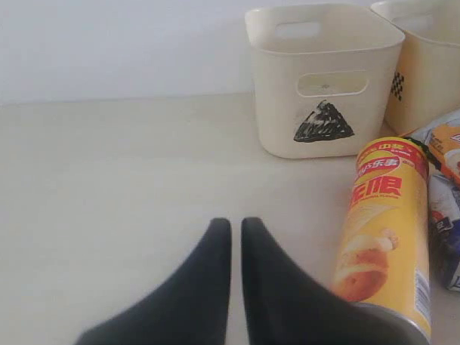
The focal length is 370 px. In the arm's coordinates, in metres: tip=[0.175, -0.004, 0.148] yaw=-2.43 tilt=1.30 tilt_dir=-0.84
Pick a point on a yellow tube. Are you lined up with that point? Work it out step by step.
Yellow tube: pixel (386, 229)
Spot straight below the gripper: below the picture
Error right in the picture ~ 0.102 m
Error up in the picture ~ 0.111 m
Picture right, in the arm's axes = (cos(yaw), sin(yaw)) = (cos(-2.43), sin(-2.43)) = (-0.757, -0.653)
Picture up, in the arm's axes = (-sin(yaw), cos(yaw)) = (0.653, -0.757)
Move = error right * picture right + error up * picture up = 0.102 * (-0.757, -0.653) + 0.111 * (0.653, -0.757) = (-0.005, -0.151) m
Goal = tip + move = (0.175, -0.004) + (-0.005, -0.151) = (0.170, -0.155) m
Distance to move = sqrt((-0.005)**2 + (-0.151)**2) = 0.151 m
Lined up (within 0.02 m)? 0.151 >= 0.02, so no
